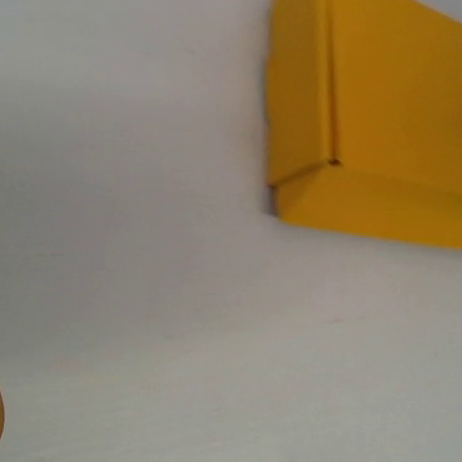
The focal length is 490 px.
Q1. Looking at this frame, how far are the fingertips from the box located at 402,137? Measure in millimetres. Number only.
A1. 152

